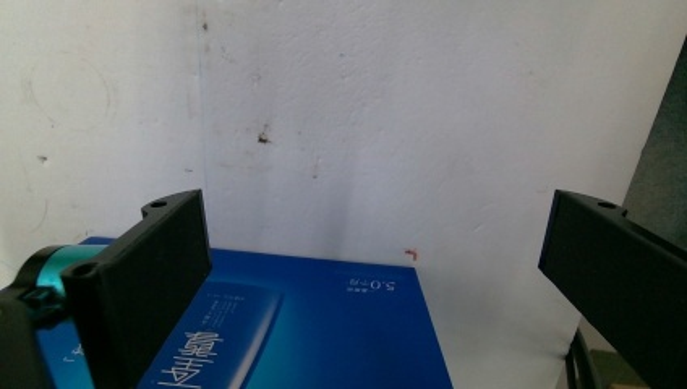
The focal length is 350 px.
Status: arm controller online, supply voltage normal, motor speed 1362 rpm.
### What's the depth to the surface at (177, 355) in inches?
6.5 inches

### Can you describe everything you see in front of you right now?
I see my two black gripper fingers held open above a white, slightly marked surface. A blue, box-like item with pale printing, including the number 5.0, lies at the bottom of the view. There is a teal band on a black part at the left, and a darker area beyond the white surface on the right.

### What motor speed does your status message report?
The reported motor speed is 1362 rpm.

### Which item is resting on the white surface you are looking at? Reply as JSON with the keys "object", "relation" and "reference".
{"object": "blue box", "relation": "on", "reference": "white surface"}

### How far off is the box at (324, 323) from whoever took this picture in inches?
7.8 inches

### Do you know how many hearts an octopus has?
Three hearts

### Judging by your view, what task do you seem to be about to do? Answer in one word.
Grasping

